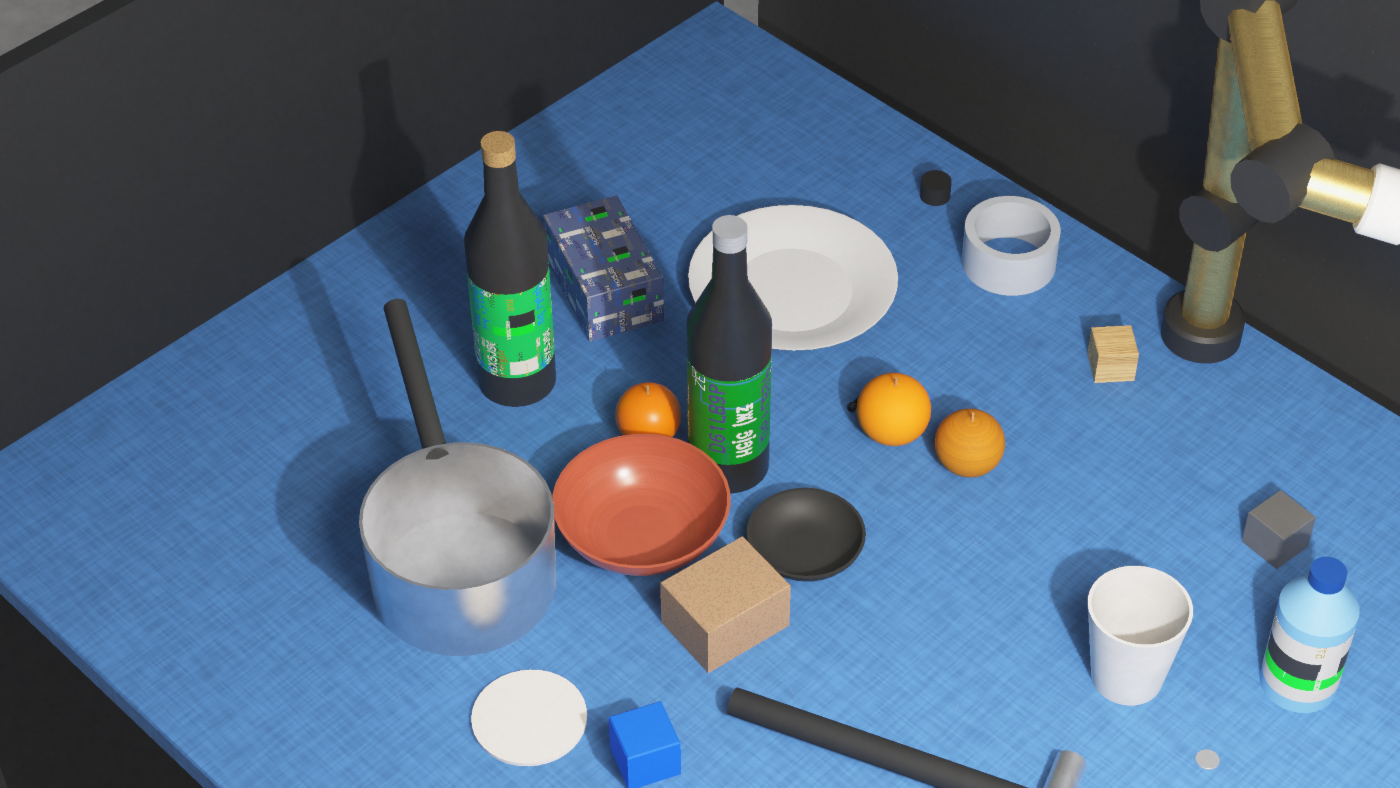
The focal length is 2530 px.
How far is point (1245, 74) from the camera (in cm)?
214.2
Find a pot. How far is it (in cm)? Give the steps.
Location: (455, 531)
Opposite edges: (378, 477), (542, 477)
Apparent span = 542 - 378 = 164 px
Actual span ≈ 14.6 cm
Distance = focal length * actual span / apparent span = 2530 * 14.6 / 164 = 225.2 cm
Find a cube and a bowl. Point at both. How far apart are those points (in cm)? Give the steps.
Cube: pixel (645, 745), depth ≈ 209.9 cm
Bowl: pixel (807, 533), depth ≈ 231.3 cm
Offset in the image plane ≈ 21.8 cm
Depth offset = 231.3 - 209.9 = 21.4 cm
Distance = sqrt(offset in the image plane^2 + depth offset^2) = sqrt(21.8^2 + 21.4^2) = 30.5 cm
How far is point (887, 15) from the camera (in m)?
2.800
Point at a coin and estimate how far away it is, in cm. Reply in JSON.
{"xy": [1207, 759], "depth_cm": 214.1}
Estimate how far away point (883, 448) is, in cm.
239.0
